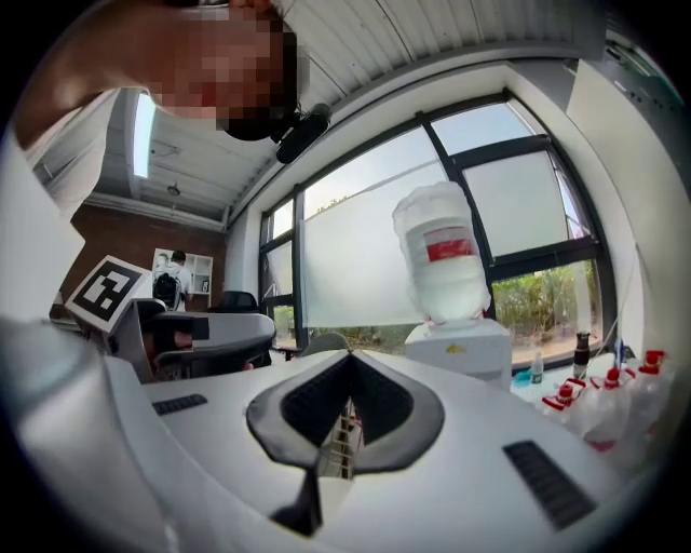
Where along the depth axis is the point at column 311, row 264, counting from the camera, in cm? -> It's about 175.6cm away.
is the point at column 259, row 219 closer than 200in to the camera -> Yes
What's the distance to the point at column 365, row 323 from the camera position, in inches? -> I'd estimate 50.9in.
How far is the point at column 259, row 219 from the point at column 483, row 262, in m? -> Approximately 2.937m.
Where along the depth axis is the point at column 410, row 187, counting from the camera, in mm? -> Maybe 1156mm.
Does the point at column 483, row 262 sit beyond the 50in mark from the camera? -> No
